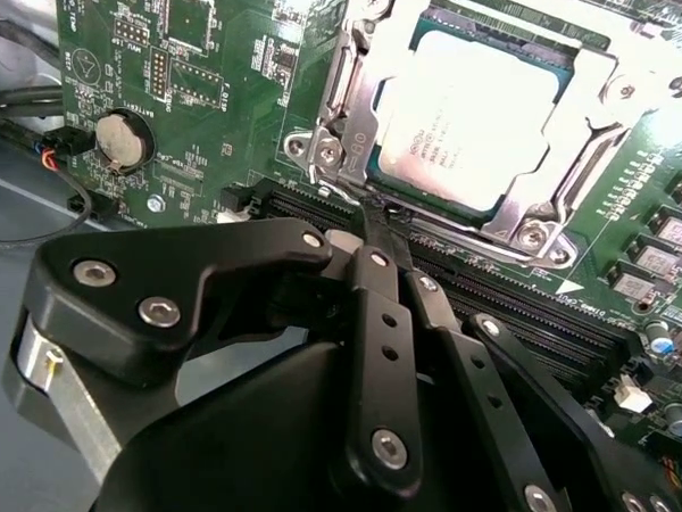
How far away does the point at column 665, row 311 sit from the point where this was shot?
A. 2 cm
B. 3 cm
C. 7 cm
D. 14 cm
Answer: D.
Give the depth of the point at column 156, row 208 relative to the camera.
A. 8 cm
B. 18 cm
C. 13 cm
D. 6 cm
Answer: B.
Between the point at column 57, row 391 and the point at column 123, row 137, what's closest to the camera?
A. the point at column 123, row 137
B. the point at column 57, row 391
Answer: B.
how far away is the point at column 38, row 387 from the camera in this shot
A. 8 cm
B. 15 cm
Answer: A.
